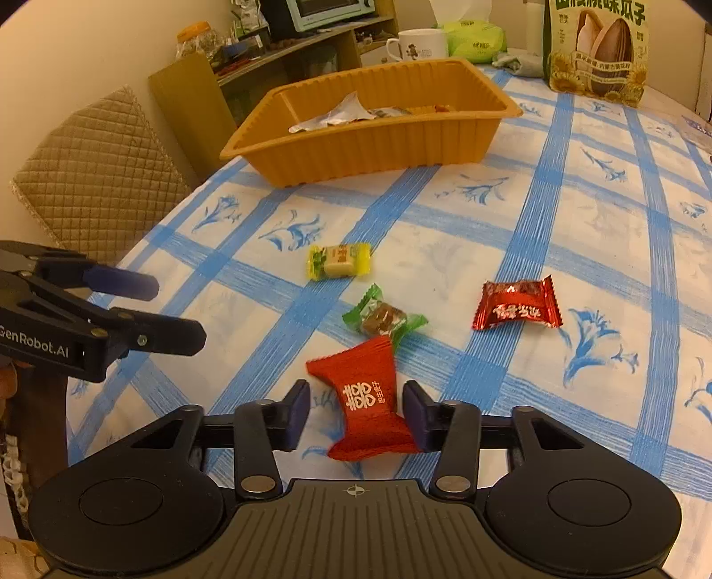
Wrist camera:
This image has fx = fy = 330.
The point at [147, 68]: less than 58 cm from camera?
no
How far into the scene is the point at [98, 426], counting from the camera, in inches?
About 8.0 in.
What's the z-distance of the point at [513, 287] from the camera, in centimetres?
Close to 18.3 cm.
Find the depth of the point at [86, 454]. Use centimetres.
I'd say 18.9 cm.
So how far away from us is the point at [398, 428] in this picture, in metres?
I'd estimate 0.147 m.
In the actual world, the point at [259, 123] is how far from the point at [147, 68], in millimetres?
The distance is about 918 mm.
